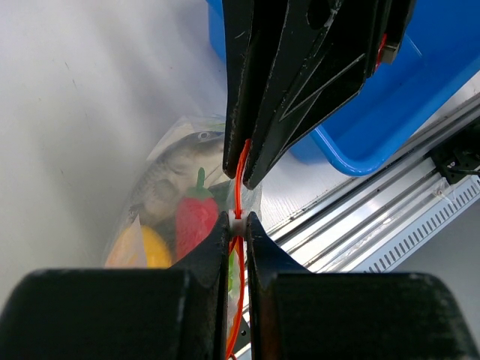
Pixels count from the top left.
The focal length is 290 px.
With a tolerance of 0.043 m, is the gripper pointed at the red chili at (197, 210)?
No.

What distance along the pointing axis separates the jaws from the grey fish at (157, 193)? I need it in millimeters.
The grey fish at (157, 193) is 78 mm ahead.

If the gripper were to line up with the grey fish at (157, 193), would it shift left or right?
Left, judging by the image.

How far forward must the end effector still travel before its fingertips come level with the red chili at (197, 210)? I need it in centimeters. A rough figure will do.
That'd be 5 cm.

